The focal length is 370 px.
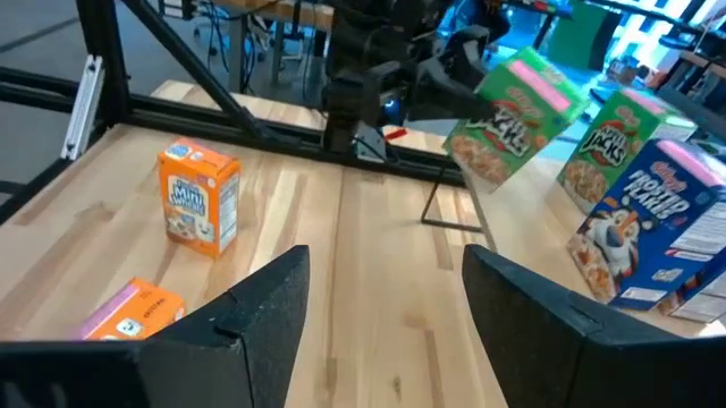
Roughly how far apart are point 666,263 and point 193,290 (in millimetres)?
429

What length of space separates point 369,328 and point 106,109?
53.6cm

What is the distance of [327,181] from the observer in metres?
0.607

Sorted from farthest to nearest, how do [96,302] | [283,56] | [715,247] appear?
[283,56], [96,302], [715,247]

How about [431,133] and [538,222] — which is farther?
[431,133]

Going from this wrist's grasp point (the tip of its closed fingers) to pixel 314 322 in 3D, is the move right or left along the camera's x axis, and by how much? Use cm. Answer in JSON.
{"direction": "left", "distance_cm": 6.2}

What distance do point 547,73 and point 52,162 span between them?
63.5 cm

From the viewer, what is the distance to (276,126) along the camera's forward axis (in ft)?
2.171

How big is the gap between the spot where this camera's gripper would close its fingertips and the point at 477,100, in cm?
26.7

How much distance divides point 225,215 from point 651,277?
0.398 metres

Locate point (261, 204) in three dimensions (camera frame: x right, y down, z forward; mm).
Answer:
(-144, 2, 529)

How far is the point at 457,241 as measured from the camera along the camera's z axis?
22.03 inches

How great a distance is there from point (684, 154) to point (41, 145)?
2.514 ft

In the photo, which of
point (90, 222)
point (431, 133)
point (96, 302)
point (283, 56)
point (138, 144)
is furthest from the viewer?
point (283, 56)

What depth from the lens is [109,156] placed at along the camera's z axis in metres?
0.538

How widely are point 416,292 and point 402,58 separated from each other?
277mm

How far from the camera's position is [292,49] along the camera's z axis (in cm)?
309.8

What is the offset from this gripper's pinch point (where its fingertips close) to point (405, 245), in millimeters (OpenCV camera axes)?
(52, 42, 419)

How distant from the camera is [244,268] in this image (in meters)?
0.438

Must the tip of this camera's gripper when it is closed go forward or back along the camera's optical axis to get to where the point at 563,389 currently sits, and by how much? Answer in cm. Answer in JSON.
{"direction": "back", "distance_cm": 4.5}

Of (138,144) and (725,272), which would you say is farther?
(138,144)

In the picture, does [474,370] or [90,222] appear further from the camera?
[90,222]

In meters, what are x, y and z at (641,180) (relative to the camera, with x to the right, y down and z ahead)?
(0.217, -0.017, 0.283)

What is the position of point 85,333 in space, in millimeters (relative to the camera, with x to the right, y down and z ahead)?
(-170, 80, 224)

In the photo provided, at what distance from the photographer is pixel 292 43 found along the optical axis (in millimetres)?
3102

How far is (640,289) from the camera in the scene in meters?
0.285

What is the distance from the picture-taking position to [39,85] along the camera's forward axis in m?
0.614
